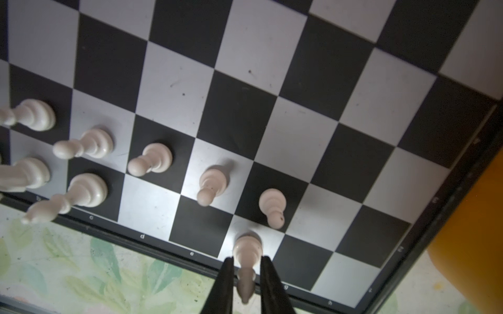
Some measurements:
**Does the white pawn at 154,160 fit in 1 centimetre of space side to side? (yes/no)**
No

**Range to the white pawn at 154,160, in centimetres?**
Roughly 9.3 centimetres

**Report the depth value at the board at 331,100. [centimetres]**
Roughly 9.2 centimetres

